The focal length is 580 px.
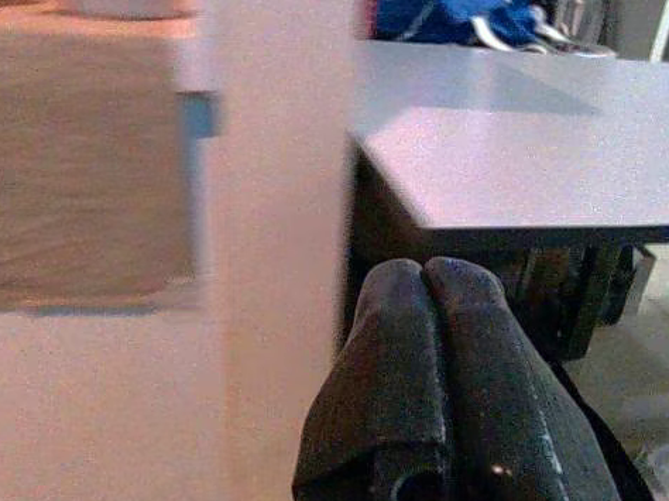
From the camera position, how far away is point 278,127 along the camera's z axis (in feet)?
1.246

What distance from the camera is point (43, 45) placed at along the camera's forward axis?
0.331m

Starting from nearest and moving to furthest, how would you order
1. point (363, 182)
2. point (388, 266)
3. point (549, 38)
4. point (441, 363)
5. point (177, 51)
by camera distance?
point (441, 363), point (388, 266), point (177, 51), point (363, 182), point (549, 38)

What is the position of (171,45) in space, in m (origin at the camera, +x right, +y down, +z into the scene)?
(-0.094, -0.119, 0.340)

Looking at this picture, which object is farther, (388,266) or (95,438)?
(95,438)

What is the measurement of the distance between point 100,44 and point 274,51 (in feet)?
0.321

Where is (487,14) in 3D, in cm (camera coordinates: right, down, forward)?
(28.4, -43.8, 103.6)

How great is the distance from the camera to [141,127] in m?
0.361

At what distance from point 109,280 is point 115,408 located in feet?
0.424

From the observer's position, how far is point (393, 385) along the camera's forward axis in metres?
0.063

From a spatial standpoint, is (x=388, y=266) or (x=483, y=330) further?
(x=388, y=266)

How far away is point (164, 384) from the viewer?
0.477 m

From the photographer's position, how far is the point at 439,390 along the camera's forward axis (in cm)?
6.4

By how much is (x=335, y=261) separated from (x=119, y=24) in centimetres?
21.4

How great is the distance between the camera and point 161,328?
44.8 centimetres

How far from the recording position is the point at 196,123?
369 millimetres

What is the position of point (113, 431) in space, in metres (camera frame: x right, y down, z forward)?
(-0.183, 0.150, 0.498)

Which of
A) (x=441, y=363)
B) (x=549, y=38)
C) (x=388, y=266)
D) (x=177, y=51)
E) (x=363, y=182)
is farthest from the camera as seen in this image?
(x=549, y=38)

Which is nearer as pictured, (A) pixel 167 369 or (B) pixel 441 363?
(B) pixel 441 363

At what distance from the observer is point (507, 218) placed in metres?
0.347

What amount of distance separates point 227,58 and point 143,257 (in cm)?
15.0

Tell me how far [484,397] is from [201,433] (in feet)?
1.611

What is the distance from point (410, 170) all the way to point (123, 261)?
0.208m
